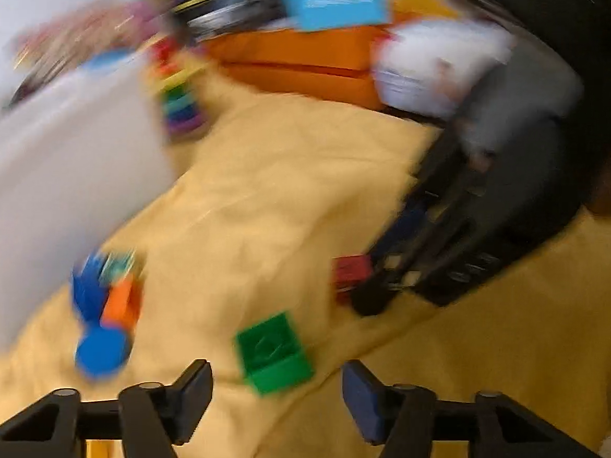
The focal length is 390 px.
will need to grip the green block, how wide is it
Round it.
3 centimeters
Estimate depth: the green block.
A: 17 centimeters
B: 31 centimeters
A: 17 centimeters
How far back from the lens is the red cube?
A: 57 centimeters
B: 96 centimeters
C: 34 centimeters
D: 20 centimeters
D: 20 centimeters
